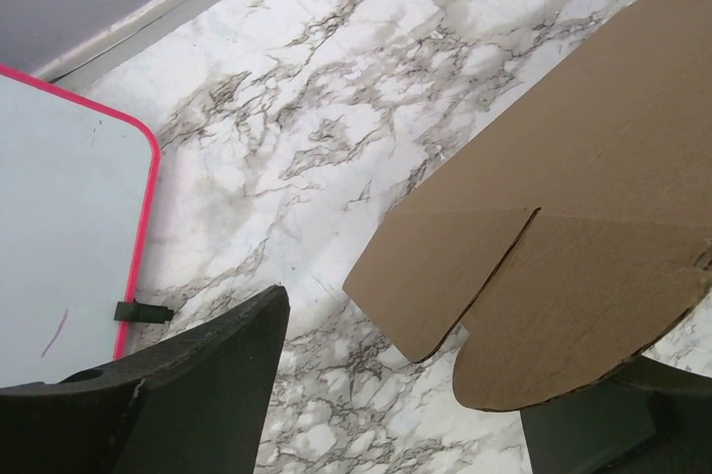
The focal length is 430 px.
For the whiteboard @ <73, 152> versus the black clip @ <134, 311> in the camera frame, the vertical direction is up.
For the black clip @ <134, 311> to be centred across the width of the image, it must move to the right.
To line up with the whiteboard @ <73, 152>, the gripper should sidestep left.
